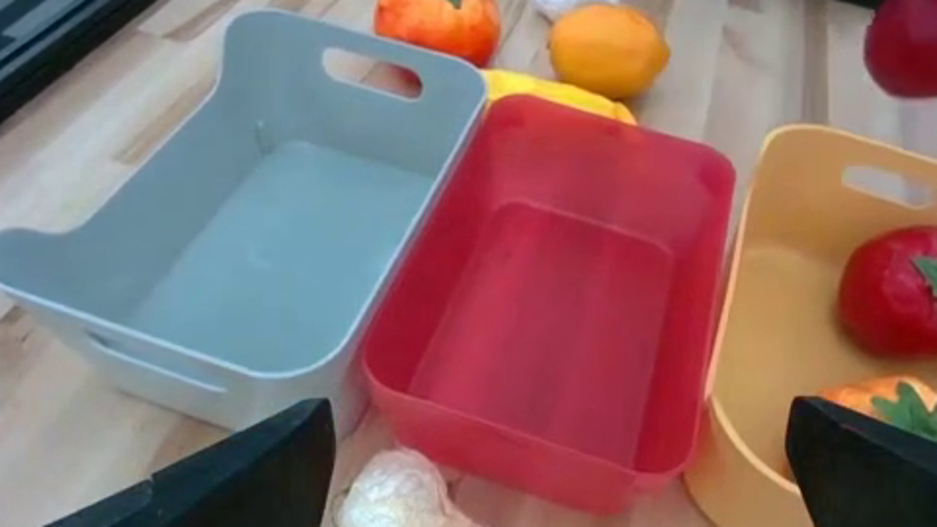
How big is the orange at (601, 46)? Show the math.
Real span ≈ 7.8 cm
Endpoints: (551, 30), (664, 67)
Span in pixels = √((664 − 551)² + (67 − 30)²) = 119 px
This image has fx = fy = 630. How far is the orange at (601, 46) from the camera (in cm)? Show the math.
Distance = focal length × real span / span in pixels = 630 × 7.8 / 119 = 41.3 cm
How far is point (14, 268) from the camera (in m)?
0.230
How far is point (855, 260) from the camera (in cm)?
31.9
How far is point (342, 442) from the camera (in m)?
0.276
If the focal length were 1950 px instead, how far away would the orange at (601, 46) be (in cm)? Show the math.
Distance = focal length × real span / span in pixels = 1950 × 7.8 / 119 = 127.8 cm
